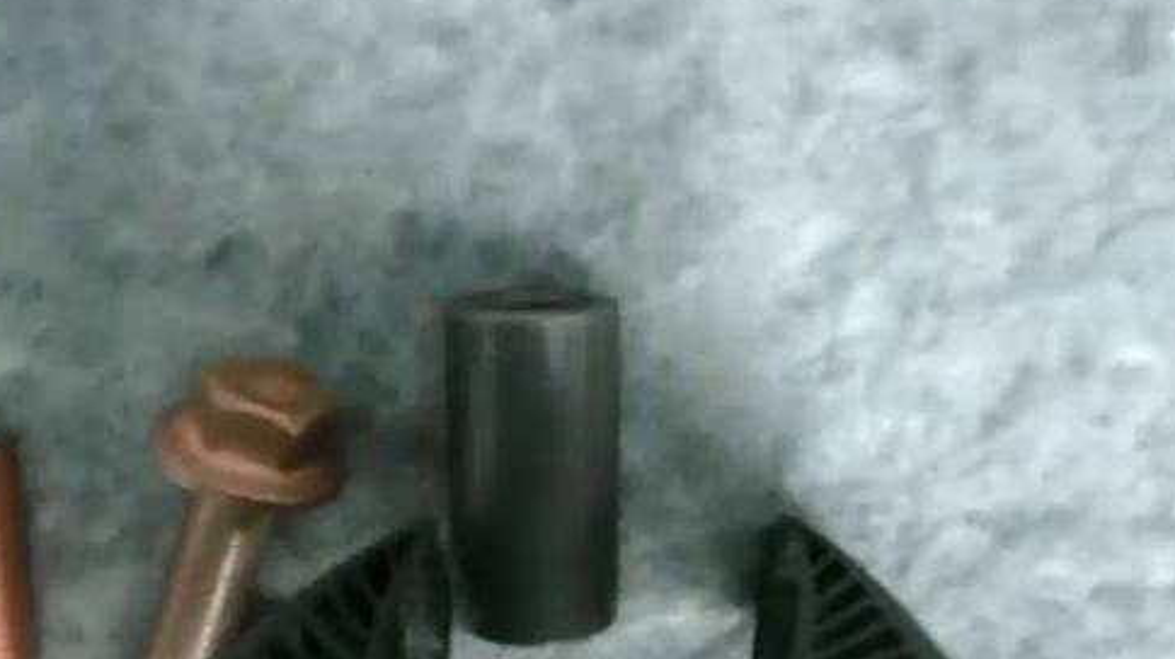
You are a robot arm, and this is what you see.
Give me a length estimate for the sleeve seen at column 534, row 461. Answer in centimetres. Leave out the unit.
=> 4
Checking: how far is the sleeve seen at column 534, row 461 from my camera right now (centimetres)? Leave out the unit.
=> 12
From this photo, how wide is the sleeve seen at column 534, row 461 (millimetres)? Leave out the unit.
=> 19
